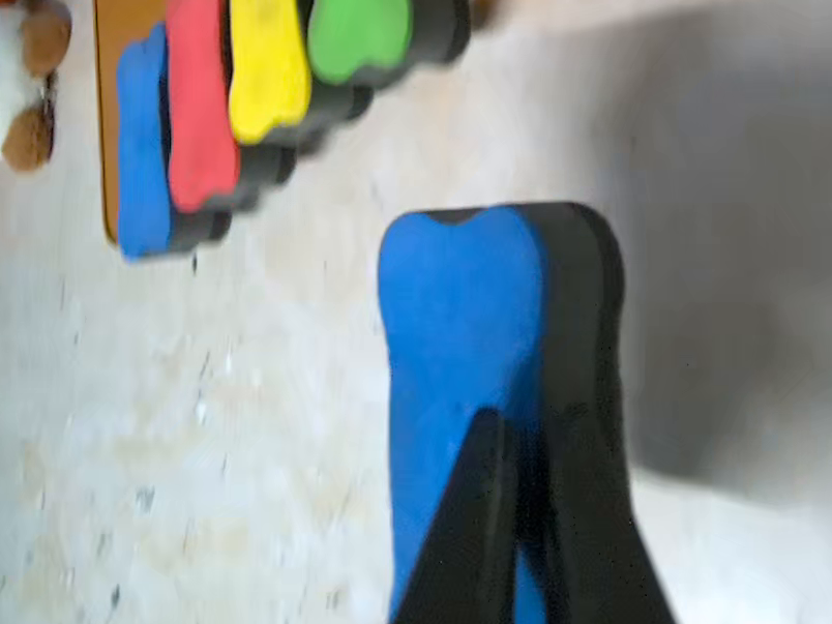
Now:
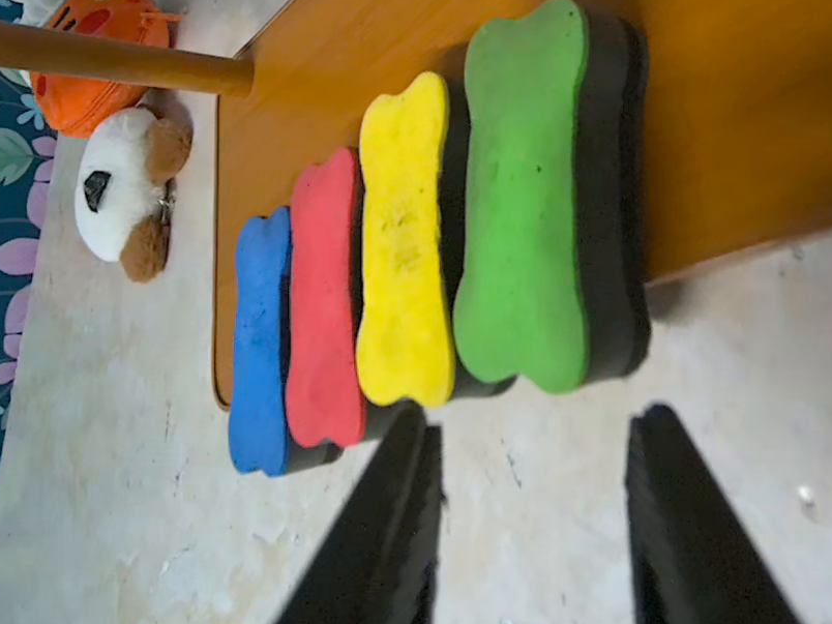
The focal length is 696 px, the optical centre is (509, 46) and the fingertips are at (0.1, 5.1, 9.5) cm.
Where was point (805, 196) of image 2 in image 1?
out of view
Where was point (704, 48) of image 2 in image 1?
out of view
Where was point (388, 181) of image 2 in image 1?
out of view
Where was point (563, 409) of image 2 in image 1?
[414, 133]
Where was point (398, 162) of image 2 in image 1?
out of view
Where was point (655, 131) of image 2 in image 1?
out of view
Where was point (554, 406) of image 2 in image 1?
[406, 132]
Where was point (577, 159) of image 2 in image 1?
out of view
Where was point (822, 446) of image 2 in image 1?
[602, 79]
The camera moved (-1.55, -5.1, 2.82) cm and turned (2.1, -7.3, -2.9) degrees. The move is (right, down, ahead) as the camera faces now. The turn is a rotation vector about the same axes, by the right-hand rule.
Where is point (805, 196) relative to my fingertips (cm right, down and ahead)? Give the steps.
Same point in image 1: out of view, so can't triangulate
Depth by eye: about 12.1 cm
Right of the camera: about 5.1 cm
Down from the camera: about 2.4 cm
From the fingertips = (right, down, depth) - fingertips = (5.1, 2.4, 12.1) - (0.1, 5.1, 9.5) = (5.0, -2.7, 2.6) cm
Between the fingers? no
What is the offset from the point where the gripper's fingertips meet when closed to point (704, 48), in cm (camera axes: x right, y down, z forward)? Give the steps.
Same point in image 1: out of view, so can't triangulate
Depth by eye: about 14.1 cm
Right of the camera = (x - centre x) * depth / focal length = (704 - 509) * 14.1 / 696 = 4.0 cm
Down from the camera = (y - centre y) * depth / focal length = (48 - 46) * 14.1 / 696 = 0.0 cm
From the fingertips = (right, down, depth) - fingertips = (4.0, 0.0, 14.1) - (0.1, 5.1, 9.5) = (3.9, -5.1, 4.6) cm
Between the fingers? no
